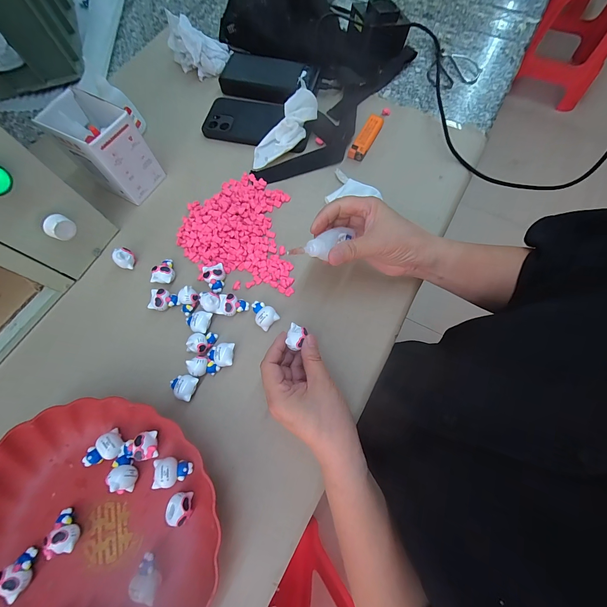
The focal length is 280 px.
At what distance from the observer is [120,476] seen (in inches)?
10.65

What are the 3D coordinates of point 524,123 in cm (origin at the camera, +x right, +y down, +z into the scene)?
(110.1, -89.7, 141.0)

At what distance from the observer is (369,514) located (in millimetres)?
233

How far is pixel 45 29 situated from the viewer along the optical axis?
0.441 m

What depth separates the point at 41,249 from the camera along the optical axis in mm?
318

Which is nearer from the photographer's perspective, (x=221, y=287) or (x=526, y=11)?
(x=221, y=287)

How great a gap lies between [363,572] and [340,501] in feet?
0.171

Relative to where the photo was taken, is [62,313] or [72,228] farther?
[62,313]

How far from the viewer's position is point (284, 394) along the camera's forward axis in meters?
0.255

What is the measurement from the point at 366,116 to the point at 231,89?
22.4cm

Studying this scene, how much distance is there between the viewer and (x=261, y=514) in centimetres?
27.9

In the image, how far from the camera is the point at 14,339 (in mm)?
336

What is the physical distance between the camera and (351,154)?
0.414 meters

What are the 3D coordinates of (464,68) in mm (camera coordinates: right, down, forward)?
(271, -394, 477)

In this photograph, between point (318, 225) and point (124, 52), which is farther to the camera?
point (124, 52)

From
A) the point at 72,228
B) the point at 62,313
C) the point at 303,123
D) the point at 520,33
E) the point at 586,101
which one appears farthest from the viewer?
the point at 586,101

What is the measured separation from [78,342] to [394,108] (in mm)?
560

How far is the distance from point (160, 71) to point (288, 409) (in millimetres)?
602

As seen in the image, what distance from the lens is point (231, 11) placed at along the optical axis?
0.493 m

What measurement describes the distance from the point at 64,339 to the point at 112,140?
0.800ft

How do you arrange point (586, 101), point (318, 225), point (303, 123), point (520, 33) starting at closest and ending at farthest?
point (318, 225) → point (303, 123) → point (520, 33) → point (586, 101)

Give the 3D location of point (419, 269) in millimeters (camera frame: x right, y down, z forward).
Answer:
(128, -37, 309)

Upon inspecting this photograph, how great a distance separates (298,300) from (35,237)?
29.2 cm
